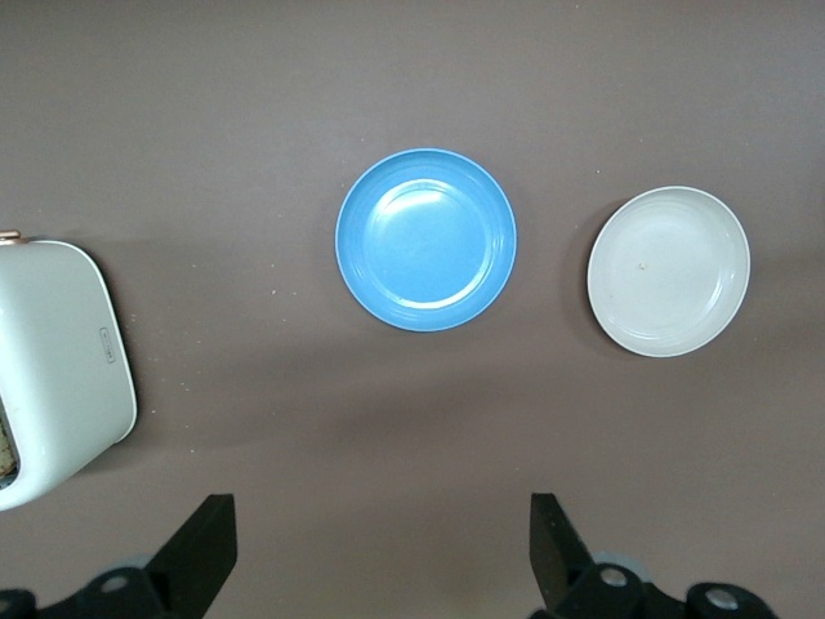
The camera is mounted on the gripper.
Q1. Sliding the camera sideways to get the white toaster at pixel (x=67, y=390) out of the shot quickest, which way should it move, right or left?
A1. Right

Q2. If you stood opposite the camera facing the lens, which side is the white toaster at pixel (x=67, y=390) on, left or right?
A2. Right

